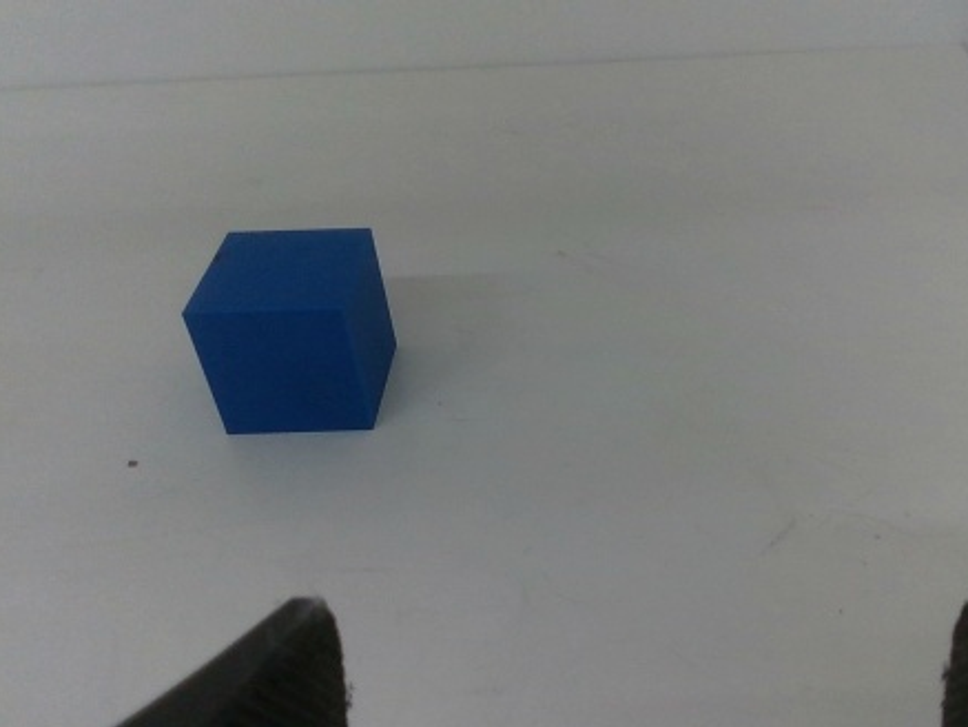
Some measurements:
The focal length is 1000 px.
the blue cube distance to camera: 32.1 cm.
the blue cube breadth: 7.4 cm.
